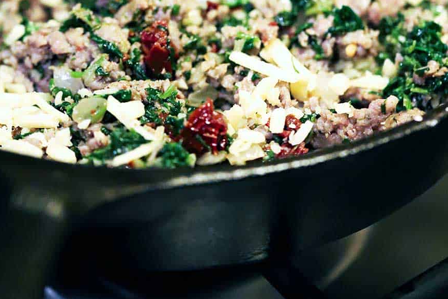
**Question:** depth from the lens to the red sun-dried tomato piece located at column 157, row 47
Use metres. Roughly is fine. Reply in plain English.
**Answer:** 0.45 m.

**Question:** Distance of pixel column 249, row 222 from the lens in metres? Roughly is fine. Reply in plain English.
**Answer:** It's roughly 0.40 m from the lens.

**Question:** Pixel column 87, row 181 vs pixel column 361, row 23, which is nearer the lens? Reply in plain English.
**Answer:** Pixel column 87, row 181 is the nearer one.

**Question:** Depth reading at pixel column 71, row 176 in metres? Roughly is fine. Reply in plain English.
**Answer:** The depth is 0.38 m.

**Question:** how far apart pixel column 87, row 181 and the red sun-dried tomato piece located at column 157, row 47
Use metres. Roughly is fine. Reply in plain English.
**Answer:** Approximately 0.08 m.

